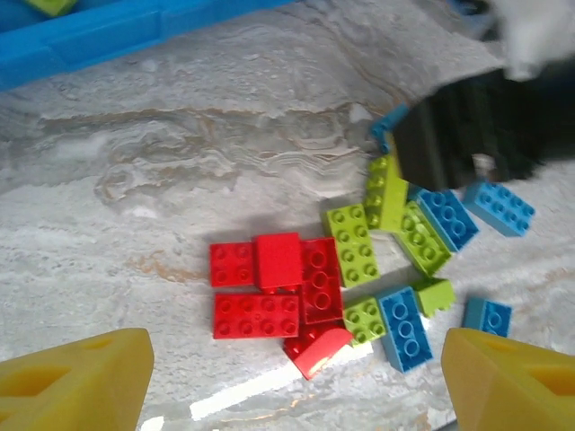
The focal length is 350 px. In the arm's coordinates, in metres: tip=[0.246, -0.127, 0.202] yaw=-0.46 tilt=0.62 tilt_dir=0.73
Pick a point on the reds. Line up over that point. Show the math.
Reds: pixel (270, 291)
Going straight down, the gripper lands at: (237, 292)
Gap right in the picture ≈ 0.024 m
Gap up in the picture ≈ 0.001 m
Picture right, in the arm's axes = (cos(yaw), sin(yaw)) = (cos(-0.46), sin(-0.46)) = (0.896, -0.444)
Picture up, in the arm's axes = (-sin(yaw), cos(yaw)) = (0.444, 0.896)
Move = gap right × picture right + gap up × picture up = 0.024 × (0.896, -0.444) + 0.001 × (0.444, 0.896) = (0.022, -0.010) m
New position = tip + move = (0.246, -0.127) + (0.022, -0.010) = (0.268, -0.137) m
Distance to move = √(0.022² + (-0.010)²) = 0.024 m
Lined up before moving (within 0.02 m)? 0.024 ≥ 0.02, so no
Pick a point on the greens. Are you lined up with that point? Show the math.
Greens: pixel (355, 243)
Going straight down, the gripper lands at: (237, 292)
Gap right in the picture ≈ 0.094 m
Gap up in the picture ≈ 0.036 m
Picture right, in the arm's axes = (cos(yaw), sin(yaw)) = (cos(-0.46), sin(-0.46)) = (0.896, -0.444)
Picture up, in the arm's axes = (-sin(yaw), cos(yaw)) = (0.444, 0.896)
Move = gap right × picture right + gap up × picture up = 0.094 × (0.896, -0.444) + 0.036 × (0.444, 0.896) = (0.100, -0.009) m
New position = tip + move = (0.246, -0.127) + (0.100, -0.009) = (0.346, -0.136) m
Distance to move = √(0.100² + (-0.009)²) = 0.100 m
Lined up (within 0.02 m)? 0.100 ≥ 0.02, so no
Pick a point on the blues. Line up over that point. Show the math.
Blues: pixel (409, 328)
Going straight down, the gripper lands at: (237, 292)
Gap right in the picture ≈ 0.143 m
Gap up in the picture ≈ -0.033 m
Picture right, in the arm's axes = (cos(yaw), sin(yaw)) = (cos(-0.46), sin(-0.46)) = (0.896, -0.444)
Picture up, in the arm's axes = (-sin(yaw), cos(yaw)) = (0.444, 0.896)
Move = gap right × picture right + gap up × picture up = 0.143 × (0.896, -0.444) + (-0.033) × (0.444, 0.896) = (0.113, -0.093) m
New position = tip + move = (0.246, -0.127) + (0.113, -0.093) = (0.359, -0.220) m
Distance to move = √(0.113² + (-0.093)²) = 0.146 m
Lined up before moving (within 0.02 m)? 0.146 ≥ 0.02, so no
